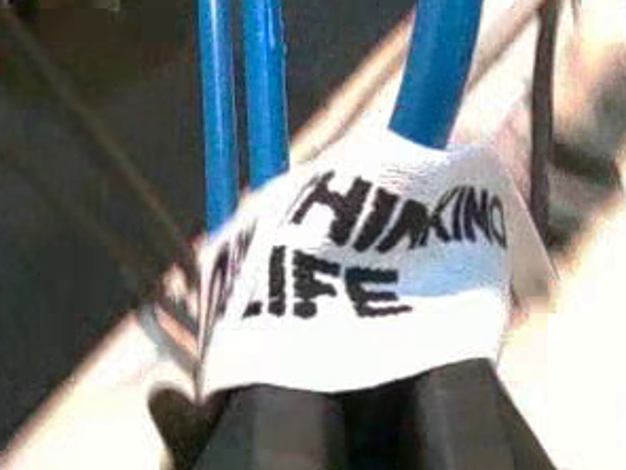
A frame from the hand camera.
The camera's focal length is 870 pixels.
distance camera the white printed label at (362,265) Approximately 7.8 cm
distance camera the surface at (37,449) Approximately 103.0 cm
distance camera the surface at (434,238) Approximately 8.0 cm
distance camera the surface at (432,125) Approximately 8.8 cm
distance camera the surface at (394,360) Approximately 7.6 cm
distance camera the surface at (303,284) Approximately 7.9 cm
